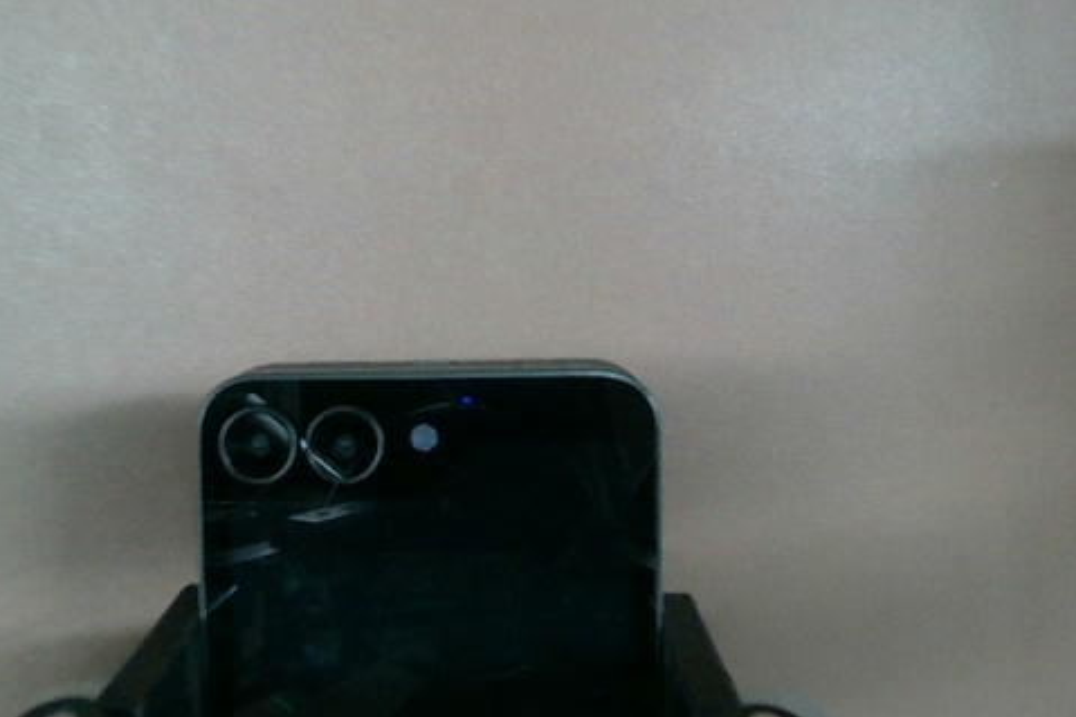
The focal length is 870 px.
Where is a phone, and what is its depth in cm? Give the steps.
Pixel: (432, 533)
Edges: (204, 595), (660, 591)
Apparent size = √((660 - 204)² + (595 - 591)²) = 456 px
Physical size ≈ 6.9 cm
Distance = focal length × physical size / apparent size = 870 × 6.9 / 456 = 13.2 cm
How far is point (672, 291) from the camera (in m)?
0.197
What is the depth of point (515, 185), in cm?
18.7
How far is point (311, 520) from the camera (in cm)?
13.0
